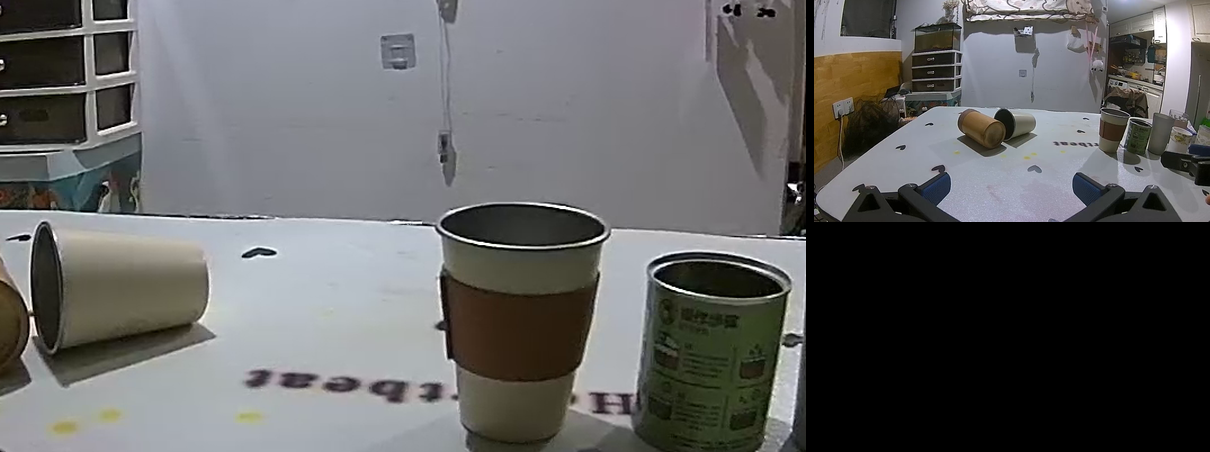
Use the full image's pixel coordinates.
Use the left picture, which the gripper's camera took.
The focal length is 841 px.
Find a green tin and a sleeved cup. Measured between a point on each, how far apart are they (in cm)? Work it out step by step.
Green tin: pixel (713, 371), depth: about 34.4 cm
Sleeved cup: pixel (519, 336), depth: about 36.7 cm
Gap across the image: about 9.0 cm
Depth gap = 36.7 - 34.4 = 2.3 cm
Straight-line distance = sqrt(gap across the image^2 + depth gap^2) = sqrt(9.0^2 + 2.3^2) = 9.3 cm
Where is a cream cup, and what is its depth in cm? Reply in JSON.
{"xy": [117, 298], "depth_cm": 50.2}
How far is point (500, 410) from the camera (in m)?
0.384
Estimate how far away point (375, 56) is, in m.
1.340
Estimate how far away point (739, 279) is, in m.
0.384
